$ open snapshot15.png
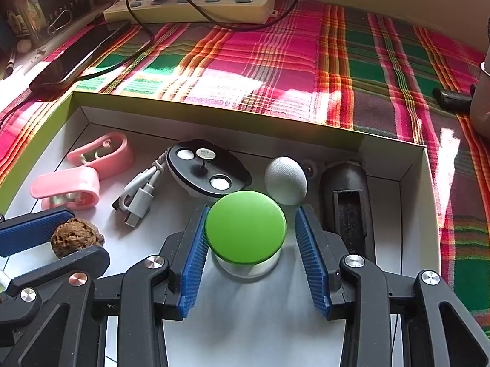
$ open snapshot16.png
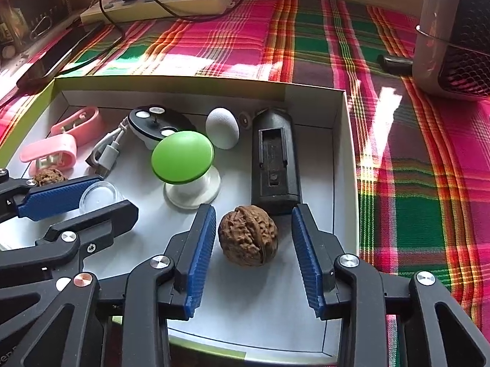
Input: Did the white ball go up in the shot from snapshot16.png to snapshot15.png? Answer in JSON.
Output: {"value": "no"}
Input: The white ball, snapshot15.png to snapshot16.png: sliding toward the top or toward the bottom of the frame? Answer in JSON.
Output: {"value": "toward the top"}
